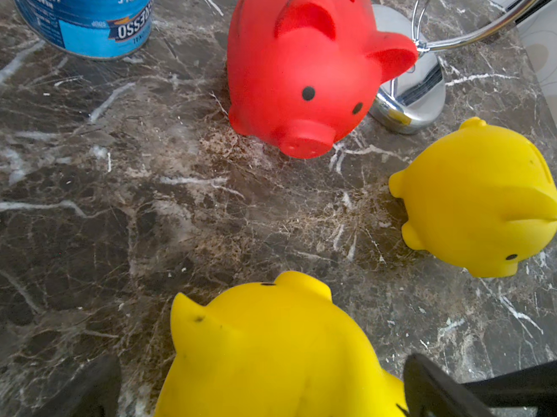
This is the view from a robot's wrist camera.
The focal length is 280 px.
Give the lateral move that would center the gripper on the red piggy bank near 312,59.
Right: 1.1 inches.

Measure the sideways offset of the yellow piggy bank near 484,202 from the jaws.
Right: 6.4 inches.

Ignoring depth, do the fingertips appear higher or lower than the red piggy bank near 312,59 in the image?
Lower.

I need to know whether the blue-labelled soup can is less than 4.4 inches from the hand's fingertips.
No.

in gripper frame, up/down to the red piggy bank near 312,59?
Up: 3.4 inches.

